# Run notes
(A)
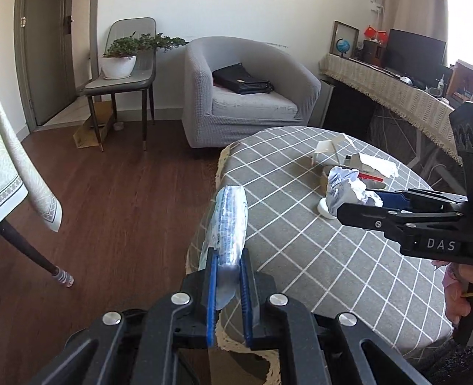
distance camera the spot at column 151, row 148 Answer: approximately 133.2 cm
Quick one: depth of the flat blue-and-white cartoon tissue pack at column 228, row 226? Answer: approximately 13.0 cm
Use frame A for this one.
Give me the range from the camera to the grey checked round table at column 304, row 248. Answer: approximately 23.3 cm
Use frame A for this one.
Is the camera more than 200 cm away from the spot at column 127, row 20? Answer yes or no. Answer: no
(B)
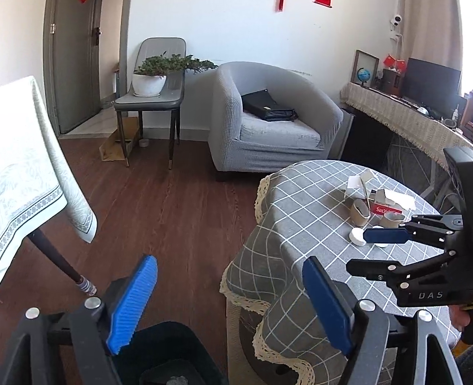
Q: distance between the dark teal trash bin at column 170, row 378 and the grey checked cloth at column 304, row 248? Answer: approximately 54.3 cm
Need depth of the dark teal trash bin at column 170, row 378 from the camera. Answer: approximately 45.5 cm
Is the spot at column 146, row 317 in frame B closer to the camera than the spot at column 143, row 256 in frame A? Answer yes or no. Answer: yes
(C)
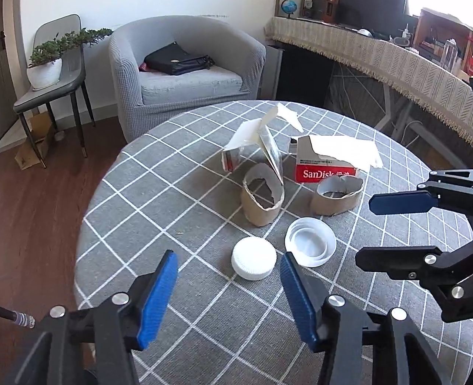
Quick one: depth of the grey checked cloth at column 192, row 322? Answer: approximately 12.2 cm
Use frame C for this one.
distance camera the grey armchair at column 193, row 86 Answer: approximately 91.0 cm
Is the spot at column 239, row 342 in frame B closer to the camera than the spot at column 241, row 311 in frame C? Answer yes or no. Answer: no
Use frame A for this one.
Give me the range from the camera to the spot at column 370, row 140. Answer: approximately 167.0 cm
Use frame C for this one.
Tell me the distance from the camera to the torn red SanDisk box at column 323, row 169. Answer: approximately 22.0 cm
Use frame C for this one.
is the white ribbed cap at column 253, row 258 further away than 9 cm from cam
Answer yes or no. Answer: yes
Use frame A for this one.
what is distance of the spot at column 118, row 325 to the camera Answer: approximately 5.9 cm
